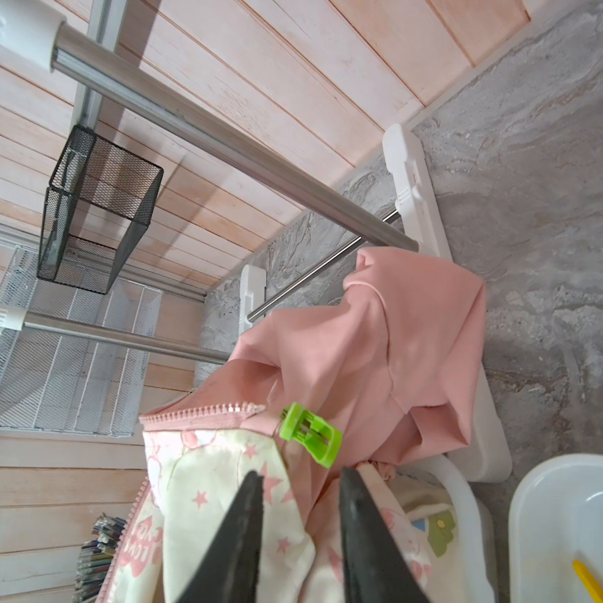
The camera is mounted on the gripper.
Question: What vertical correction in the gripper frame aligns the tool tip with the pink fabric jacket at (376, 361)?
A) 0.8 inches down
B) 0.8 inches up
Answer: A

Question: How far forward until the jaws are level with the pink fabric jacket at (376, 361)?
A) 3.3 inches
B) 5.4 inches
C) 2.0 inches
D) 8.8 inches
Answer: A

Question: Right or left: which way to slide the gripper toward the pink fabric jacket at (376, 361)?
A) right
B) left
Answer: A

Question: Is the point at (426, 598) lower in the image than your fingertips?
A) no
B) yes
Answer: B

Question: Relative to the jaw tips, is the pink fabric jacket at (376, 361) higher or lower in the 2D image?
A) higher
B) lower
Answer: A

